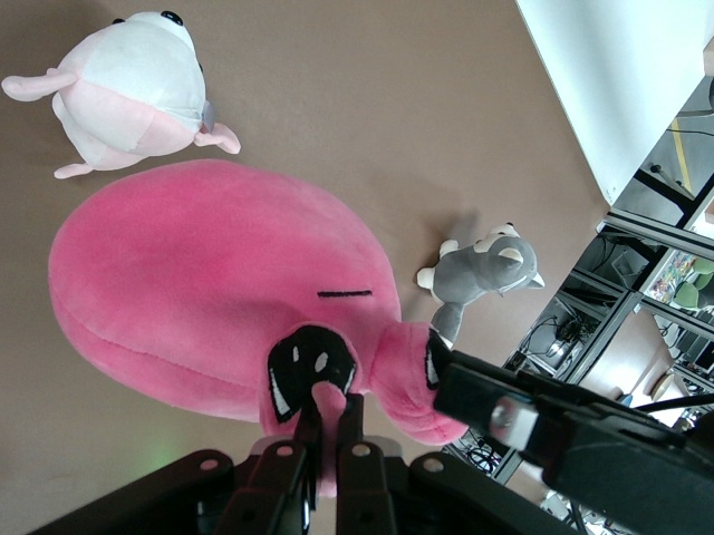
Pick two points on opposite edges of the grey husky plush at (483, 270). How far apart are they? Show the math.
Real size ≈ 18.8 cm
Edge pixels: (438, 300), (527, 242)
Apparent size = √((527 − 438)² + (300 − 242)²) = 106 px
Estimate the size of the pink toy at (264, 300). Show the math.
Real size ≈ 18.5 cm
Edge pixels: (56, 238), (430, 351)
Apparent size = √((430 − 56)² + (351 − 238)²) = 391 px
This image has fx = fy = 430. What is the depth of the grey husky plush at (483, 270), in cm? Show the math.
Distance = focal length × real size ÷ apparent size = 430 × 18.8 ÷ 106 = 76.3 cm
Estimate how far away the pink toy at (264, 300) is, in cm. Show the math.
Distance = focal length × real size ÷ apparent size = 430 × 18.5 ÷ 391 = 20.3 cm
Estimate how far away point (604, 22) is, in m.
0.812
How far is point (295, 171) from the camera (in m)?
0.583
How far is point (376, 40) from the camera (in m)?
0.571
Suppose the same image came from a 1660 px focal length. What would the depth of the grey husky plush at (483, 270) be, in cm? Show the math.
Distance = focal length × real size ÷ apparent size = 1660 × 18.8 ÷ 106 = 294.4 cm
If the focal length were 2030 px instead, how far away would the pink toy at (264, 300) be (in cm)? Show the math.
Distance = focal length × real size ÷ apparent size = 2030 × 18.5 ÷ 391 = 96.0 cm
